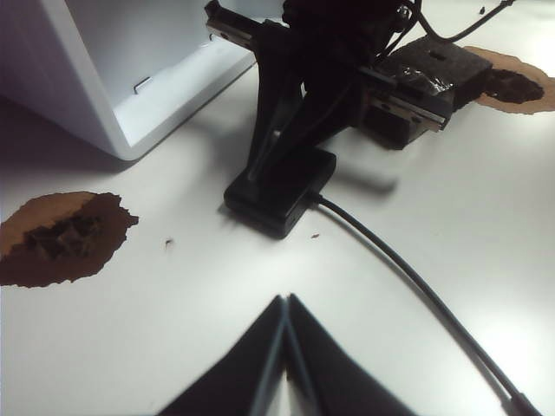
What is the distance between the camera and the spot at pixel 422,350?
21.3 cm or so.
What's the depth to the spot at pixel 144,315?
Around 24.4 cm.
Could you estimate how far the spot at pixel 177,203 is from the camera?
I'd say 29.7 cm.
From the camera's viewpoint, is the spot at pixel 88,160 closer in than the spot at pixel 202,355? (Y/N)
N
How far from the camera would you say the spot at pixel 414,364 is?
The depth is 21.0 cm.
